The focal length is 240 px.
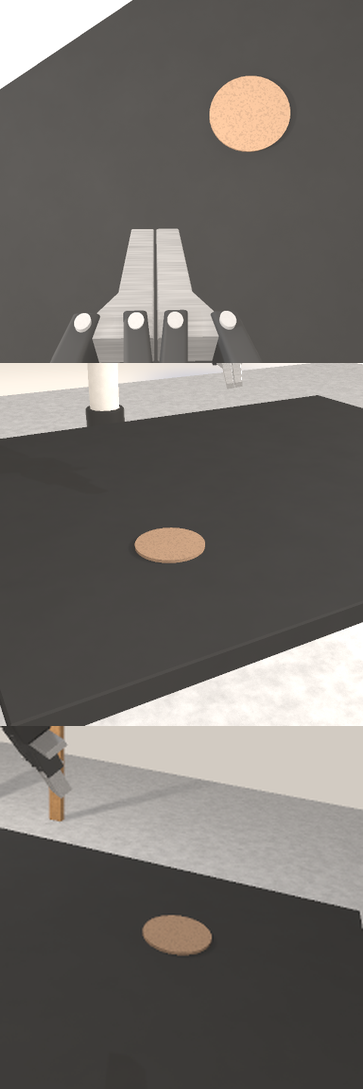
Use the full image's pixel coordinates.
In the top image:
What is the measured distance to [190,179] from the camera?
11.22 inches

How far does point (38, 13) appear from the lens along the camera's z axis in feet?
3.657

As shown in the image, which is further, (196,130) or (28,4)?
(28,4)

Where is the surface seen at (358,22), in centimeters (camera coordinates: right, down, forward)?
(19.9, -18.0, 28.9)

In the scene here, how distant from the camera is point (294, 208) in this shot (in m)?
0.277

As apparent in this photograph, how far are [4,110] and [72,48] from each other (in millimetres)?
128

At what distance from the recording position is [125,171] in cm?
29.0

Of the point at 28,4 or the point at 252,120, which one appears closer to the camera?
the point at 252,120

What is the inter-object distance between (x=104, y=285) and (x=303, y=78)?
33.7cm

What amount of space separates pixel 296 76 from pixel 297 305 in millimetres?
255

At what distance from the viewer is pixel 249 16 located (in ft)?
0.974

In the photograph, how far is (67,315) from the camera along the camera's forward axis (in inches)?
11.00

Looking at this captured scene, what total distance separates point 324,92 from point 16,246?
417 mm

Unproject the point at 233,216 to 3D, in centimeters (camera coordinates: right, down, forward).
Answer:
(5.8, 4.0, 27.9)

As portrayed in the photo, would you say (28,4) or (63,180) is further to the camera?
(28,4)

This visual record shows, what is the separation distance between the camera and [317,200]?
10.87 inches

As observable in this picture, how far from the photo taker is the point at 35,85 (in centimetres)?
30.6

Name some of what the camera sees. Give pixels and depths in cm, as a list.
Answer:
- coaster [250,113]: 28.3 cm
